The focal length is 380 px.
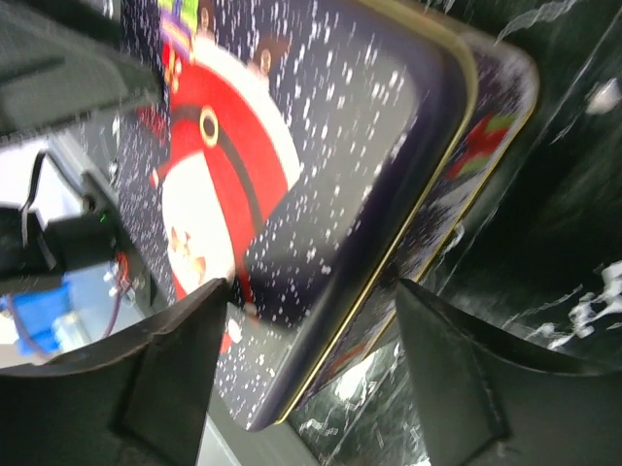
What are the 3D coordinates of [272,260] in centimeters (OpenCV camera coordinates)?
(-1.4, 0.8, 12.6)

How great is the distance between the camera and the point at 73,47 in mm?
144

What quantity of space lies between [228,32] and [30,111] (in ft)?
0.312

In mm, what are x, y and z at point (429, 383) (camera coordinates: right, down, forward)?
(33, 42, 109)

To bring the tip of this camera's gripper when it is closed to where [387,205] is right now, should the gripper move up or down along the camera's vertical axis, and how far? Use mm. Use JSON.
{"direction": "up", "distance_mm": 27}

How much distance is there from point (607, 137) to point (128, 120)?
200mm

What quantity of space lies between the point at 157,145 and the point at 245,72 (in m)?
0.075

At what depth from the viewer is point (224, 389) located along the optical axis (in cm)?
16.9

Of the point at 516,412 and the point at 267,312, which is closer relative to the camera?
the point at 516,412

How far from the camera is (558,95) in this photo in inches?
4.48

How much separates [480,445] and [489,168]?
0.083 meters

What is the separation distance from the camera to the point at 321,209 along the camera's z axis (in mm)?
105

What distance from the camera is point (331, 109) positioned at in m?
0.096

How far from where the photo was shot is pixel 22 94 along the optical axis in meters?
0.149

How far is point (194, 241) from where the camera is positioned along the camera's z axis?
0.537ft

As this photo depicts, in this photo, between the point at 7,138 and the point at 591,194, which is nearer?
the point at 591,194

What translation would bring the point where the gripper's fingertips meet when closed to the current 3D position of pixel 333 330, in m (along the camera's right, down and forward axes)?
(0.008, 0.010, -0.029)

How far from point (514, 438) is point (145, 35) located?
18.4 cm

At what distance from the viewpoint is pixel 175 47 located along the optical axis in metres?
0.142

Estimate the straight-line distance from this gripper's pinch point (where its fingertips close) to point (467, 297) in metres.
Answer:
0.063

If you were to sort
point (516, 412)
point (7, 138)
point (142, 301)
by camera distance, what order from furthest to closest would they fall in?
point (142, 301) > point (7, 138) > point (516, 412)

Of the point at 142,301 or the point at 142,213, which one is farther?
the point at 142,301

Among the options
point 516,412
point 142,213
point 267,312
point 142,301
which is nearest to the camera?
point 516,412

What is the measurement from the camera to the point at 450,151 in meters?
0.091

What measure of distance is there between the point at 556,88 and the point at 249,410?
0.158 meters

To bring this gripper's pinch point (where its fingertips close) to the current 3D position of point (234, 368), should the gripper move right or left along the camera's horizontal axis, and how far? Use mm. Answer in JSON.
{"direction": "left", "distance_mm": 32}

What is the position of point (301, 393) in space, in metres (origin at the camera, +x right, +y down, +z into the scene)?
(-0.005, 0.060, 0.145)
